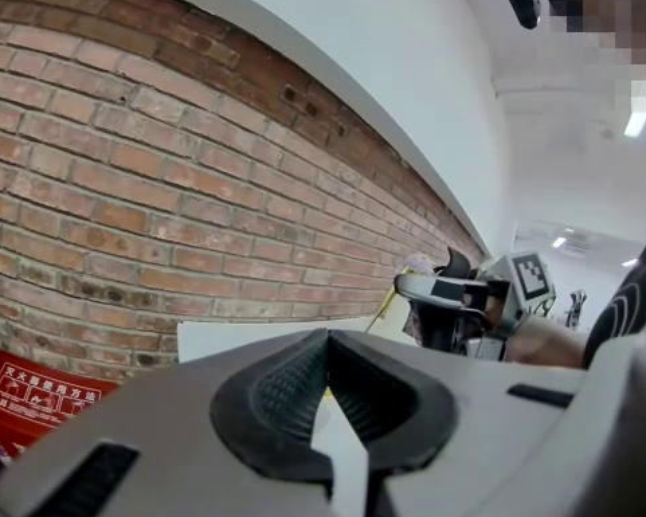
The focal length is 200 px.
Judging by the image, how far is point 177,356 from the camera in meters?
0.467

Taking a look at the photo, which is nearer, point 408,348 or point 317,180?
point 408,348

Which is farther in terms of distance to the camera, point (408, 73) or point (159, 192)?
point (408, 73)

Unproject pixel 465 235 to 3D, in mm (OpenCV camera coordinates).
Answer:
(1278, -175, 1589)

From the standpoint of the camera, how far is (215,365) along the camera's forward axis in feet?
0.236

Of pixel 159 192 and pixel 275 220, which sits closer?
pixel 159 192

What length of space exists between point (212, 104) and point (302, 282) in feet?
1.785

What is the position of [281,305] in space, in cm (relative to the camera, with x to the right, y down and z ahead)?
(-12.7, 14.6, 62.0)

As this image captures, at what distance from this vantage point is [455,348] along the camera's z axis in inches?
9.29

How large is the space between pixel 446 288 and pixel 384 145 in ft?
2.195

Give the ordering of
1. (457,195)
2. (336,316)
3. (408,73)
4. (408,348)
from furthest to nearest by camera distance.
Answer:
(457,195) > (336,316) > (408,73) > (408,348)

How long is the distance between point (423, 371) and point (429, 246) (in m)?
1.241

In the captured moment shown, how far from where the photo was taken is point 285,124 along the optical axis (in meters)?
0.450

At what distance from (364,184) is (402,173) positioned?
249 millimetres

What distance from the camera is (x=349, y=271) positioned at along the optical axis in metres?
0.767

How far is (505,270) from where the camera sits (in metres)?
0.190

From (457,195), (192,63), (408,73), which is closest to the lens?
(192,63)

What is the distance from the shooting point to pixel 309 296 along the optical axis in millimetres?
679

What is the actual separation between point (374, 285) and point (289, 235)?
495 mm

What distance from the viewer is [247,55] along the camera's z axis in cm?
32.8

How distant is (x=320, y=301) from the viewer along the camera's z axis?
71.8 cm

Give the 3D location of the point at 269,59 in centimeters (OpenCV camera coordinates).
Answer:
(-14.1, -49.3, 35.8)

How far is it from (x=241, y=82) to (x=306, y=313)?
702mm
